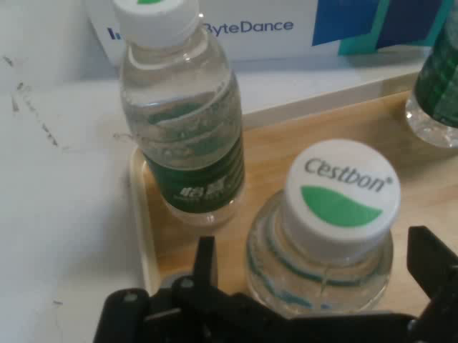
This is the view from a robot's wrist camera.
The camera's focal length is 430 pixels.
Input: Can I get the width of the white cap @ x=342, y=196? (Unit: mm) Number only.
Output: 29
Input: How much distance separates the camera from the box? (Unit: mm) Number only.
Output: 359
